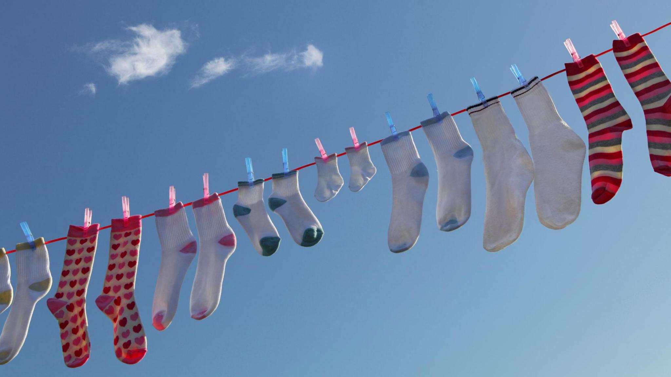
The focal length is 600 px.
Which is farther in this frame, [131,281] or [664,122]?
[131,281]

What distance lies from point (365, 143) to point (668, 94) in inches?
71.1

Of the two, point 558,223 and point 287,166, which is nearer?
point 558,223

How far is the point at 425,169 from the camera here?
390cm

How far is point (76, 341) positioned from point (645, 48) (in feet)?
12.8

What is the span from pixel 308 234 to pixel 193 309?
2.82 ft

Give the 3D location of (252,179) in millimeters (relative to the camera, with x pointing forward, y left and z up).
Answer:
(4117, 564, 63)

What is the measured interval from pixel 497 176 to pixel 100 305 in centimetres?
258

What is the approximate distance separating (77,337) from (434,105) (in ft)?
8.82

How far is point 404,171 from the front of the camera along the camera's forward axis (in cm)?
394

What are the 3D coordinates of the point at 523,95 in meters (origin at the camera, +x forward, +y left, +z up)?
(3.73, -1.16, 0.58)

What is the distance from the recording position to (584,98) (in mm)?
3633

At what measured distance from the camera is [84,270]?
4035mm

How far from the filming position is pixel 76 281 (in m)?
3.99

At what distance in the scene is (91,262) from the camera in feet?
13.4

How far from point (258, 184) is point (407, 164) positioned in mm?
1010

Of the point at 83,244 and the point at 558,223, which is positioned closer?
the point at 558,223

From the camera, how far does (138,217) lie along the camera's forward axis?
4.16 m

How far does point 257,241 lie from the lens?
401cm

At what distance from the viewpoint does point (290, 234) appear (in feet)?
13.1

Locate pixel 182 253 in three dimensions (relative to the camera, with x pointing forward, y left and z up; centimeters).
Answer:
(411, 104, -44)
